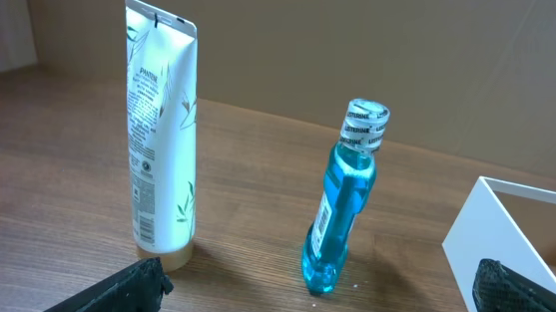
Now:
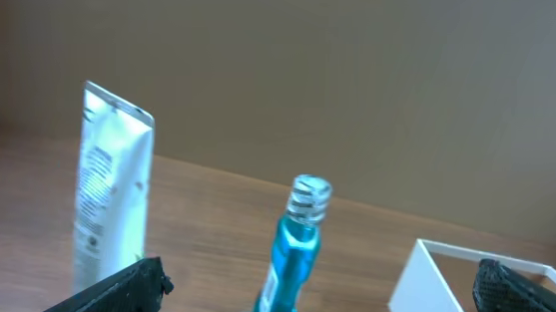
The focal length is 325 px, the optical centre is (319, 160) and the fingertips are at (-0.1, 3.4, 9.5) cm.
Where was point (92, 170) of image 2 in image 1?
[140, 93]
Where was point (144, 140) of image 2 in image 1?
[188, 53]
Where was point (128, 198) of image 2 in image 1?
[176, 120]
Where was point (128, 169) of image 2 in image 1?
[174, 88]
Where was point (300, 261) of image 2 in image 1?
[355, 191]
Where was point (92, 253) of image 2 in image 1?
[146, 178]
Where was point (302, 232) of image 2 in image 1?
[358, 160]
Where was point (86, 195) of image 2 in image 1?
[136, 119]
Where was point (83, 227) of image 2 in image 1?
[136, 153]
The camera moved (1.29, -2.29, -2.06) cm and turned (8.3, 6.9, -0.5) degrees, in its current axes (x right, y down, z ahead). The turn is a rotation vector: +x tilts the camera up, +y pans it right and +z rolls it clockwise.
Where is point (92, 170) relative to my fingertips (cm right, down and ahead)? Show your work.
In image 1: (140, 93)
Lens distortion: small
Without the rotation = (140, 93) rotated by (-8.3, -6.9, 0.5) degrees = (90, 136)
Parallax in y = 136 - 170 = -34 px
Pixels from centre = 136 - 160 = -24 px
Depth = (focal length × move down - pixels from centre × move ahead) / parallax = (325 × (-2.29) - (-24) × (-2.06)) / (-34) = (-744.25 - 49.44) / (-34) = -793.69 / (-34) = 23.3 cm
Right of the camera ≈ -16.5 cm
Down from the camera ≈ 0.7 cm
From the fingertips = (right, down, depth) - fingertips = (-16.5, 0.7, 23.3) - (-0.1, 3.4, 9.5) = (-16.4, -2.7, 13.8) cm
Is that point where the fingertips would close? no
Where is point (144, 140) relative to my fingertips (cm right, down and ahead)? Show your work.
In image 1: (188, 53)
Lens distortion: small
Without the rotation = (188, 53) rotated by (-8.3, -6.9, 0.5) degrees = (147, 97)
Parallax in y = 97 - 140 = -43 px
Pixels from centre = 97 - 160 = -63 px
Depth = (focal length × move down - pixels from centre × move ahead) / parallax = (325 × (-2.29) - (-63) × (-2.06)) / (-43) = (-744.25 - 129.78) / (-43) = -874.03 / (-43) = 20.3 cm
Right of the camera ≈ -11.1 cm
Down from the camera ≈ -1.3 cm
From the fingertips = (right, down, depth) - fingertips = (-11.1, -1.3, 20.3) - (-0.1, 3.4, 9.5) = (-11.0, -4.7, 10.8) cm
Is that point where the fingertips would close? no
